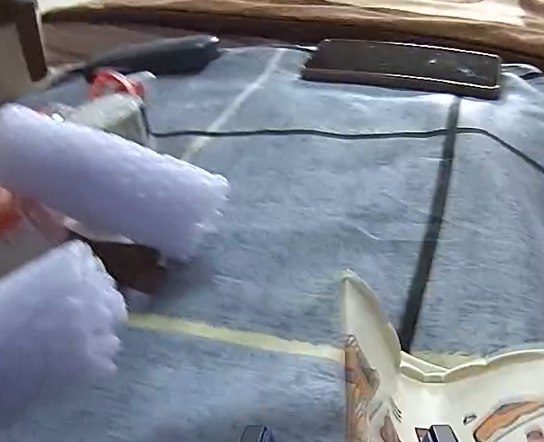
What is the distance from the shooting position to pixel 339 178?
0.869 feet

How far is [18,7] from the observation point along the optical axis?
0.44 metres

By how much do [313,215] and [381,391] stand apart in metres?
0.12

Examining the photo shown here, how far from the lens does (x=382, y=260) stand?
0.21m

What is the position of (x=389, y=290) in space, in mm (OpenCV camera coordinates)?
(46, 27, 193)

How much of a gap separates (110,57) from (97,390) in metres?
0.40

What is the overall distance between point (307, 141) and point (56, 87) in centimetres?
34.0

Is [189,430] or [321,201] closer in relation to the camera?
[189,430]

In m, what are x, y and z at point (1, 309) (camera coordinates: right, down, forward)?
(-0.068, 0.019, 0.112)

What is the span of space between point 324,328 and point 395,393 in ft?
0.15

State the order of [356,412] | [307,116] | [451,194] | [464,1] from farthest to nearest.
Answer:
1. [464,1]
2. [307,116]
3. [451,194]
4. [356,412]

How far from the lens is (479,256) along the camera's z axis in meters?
0.20

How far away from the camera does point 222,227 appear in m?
0.24

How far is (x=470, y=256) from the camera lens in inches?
7.79

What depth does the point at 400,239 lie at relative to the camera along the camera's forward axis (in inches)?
8.52

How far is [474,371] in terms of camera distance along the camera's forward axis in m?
0.15

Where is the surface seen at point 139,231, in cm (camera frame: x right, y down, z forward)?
(-5.7, 0.3, 21.3)

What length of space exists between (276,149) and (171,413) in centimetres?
18.1

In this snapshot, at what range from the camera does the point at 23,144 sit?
0.644ft

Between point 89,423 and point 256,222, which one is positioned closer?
point 89,423

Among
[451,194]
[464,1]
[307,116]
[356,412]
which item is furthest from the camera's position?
[464,1]

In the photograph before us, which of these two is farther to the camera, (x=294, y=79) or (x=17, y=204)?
(x=294, y=79)

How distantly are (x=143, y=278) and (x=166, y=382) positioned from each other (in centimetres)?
6.4
